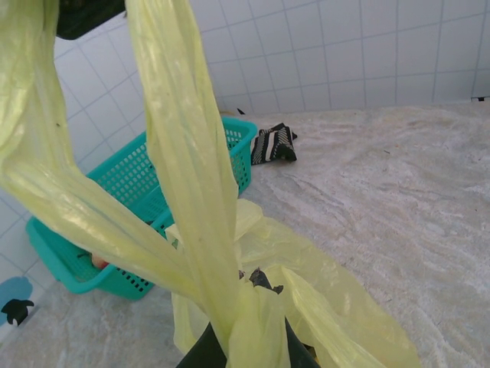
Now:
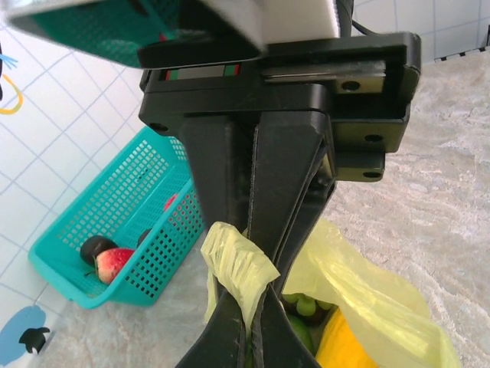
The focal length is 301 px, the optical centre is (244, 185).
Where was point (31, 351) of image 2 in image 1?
[11, 322]
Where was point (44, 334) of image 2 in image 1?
[28, 307]
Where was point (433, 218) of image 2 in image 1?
[447, 264]
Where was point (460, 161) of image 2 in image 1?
[485, 209]
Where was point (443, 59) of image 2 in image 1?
[481, 99]
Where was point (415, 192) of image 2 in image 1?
[431, 232]
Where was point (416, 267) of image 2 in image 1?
[421, 313]
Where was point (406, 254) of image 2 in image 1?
[412, 297]
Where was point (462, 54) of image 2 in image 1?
out of view
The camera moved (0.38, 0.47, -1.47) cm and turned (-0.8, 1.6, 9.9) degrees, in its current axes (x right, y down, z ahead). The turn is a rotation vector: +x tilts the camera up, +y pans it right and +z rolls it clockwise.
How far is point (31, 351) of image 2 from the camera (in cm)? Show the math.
Match in image 1: (11, 322)
Lens distortion: small
Without the rotation = (11, 322) rotated by (0.8, -1.6, -9.9) degrees = (26, 359)
Parallax in y = 359 - 351 = 8 px, too small to triangulate
Depth: about 50.5 cm
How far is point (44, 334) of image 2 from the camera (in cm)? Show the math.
Match in image 1: (28, 307)
Lens distortion: small
Without the rotation = (28, 307) rotated by (0.8, -1.6, -9.9) degrees = (41, 341)
Parallax in y = 341 - 334 = 7 px, too small to triangulate
Depth: about 52.5 cm
